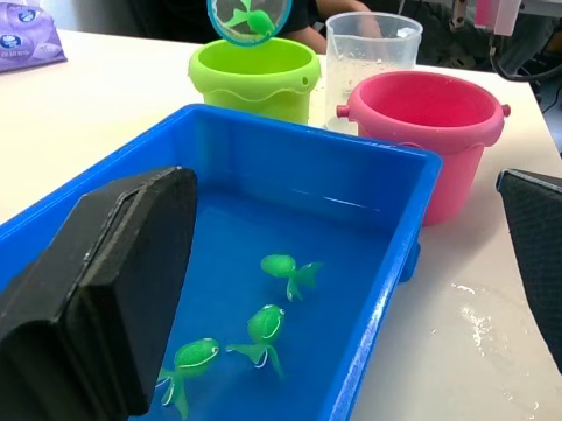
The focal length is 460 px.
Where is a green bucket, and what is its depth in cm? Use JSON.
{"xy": [266, 79], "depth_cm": 35.6}
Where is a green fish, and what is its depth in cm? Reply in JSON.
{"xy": [192, 358], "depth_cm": 22.8}
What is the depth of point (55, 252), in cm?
6.0
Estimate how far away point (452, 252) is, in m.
0.33
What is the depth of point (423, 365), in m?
0.25
